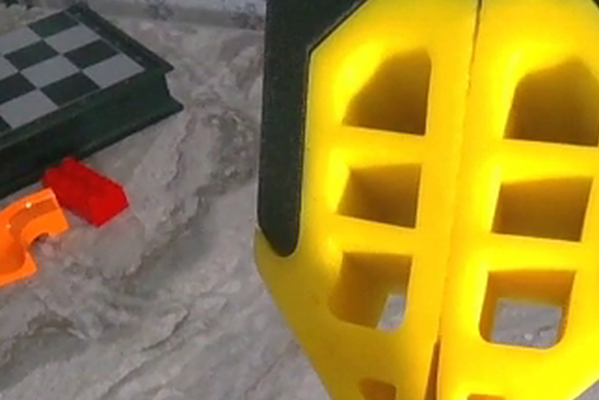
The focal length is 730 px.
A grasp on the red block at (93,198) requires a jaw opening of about 3 cm.
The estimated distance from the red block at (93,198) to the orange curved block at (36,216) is 4 cm.
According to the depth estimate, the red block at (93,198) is 54 cm from the camera.
